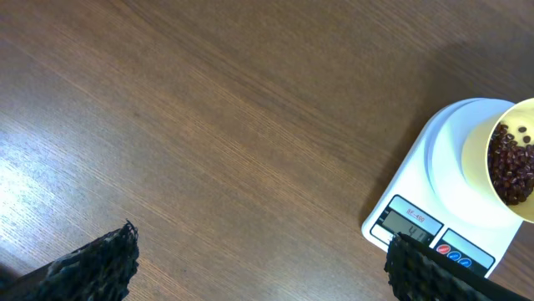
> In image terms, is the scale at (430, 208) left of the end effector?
No
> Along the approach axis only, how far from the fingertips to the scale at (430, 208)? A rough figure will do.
Around 0.18 m
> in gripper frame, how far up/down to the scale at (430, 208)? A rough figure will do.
Down 0.12 m
